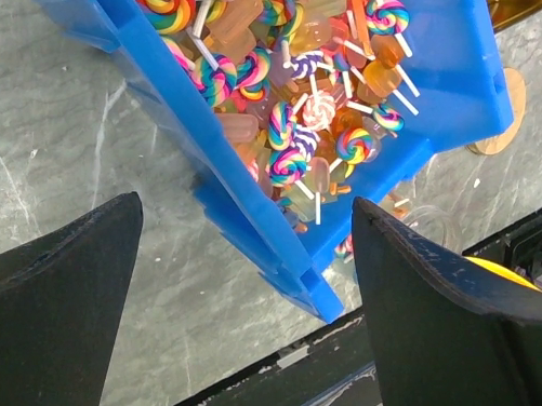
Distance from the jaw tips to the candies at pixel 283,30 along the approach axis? 0.112 metres
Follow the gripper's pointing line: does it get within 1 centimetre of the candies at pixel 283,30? no
